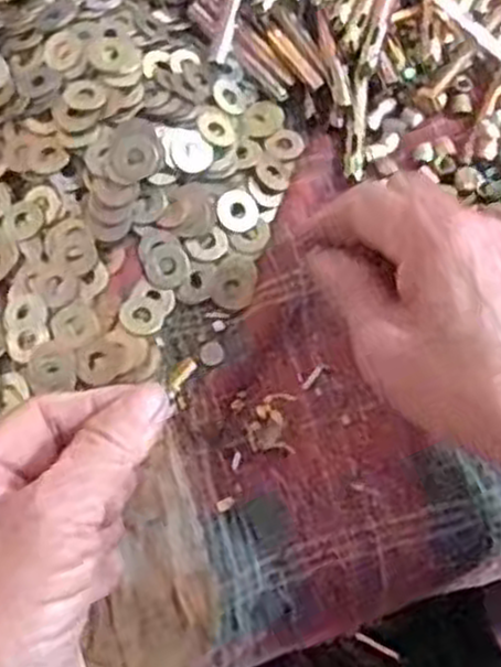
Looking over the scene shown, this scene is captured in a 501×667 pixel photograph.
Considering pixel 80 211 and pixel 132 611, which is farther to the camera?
pixel 80 211

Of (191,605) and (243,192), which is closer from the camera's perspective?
(191,605)

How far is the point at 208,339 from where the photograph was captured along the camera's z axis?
0.39 meters

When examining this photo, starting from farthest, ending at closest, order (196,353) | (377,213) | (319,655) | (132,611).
(319,655)
(196,353)
(132,611)
(377,213)

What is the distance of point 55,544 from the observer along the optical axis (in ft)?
0.85

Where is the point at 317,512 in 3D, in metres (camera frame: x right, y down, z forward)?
(0.027, 0.070, 0.363)

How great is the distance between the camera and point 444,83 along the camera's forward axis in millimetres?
437

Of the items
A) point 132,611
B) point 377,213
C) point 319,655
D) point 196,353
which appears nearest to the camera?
point 377,213

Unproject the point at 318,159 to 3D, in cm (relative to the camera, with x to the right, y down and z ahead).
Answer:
(3.3, -8.5, 42.1)

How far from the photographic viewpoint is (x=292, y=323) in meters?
0.39

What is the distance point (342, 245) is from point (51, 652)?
0.597 ft

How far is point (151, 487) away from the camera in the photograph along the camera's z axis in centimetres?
35.9

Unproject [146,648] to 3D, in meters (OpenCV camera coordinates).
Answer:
(-0.040, 0.119, 0.353)

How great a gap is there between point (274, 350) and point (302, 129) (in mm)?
118

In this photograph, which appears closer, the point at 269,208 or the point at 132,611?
the point at 132,611

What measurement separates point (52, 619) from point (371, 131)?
0.28 metres

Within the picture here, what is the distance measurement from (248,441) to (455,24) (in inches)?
9.26

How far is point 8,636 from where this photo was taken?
0.25 meters

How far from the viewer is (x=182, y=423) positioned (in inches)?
14.63

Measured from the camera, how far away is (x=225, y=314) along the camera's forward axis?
0.39 meters

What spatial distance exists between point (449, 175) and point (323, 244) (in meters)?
0.10

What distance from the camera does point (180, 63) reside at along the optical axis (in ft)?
1.36

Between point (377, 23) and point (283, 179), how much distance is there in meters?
0.10
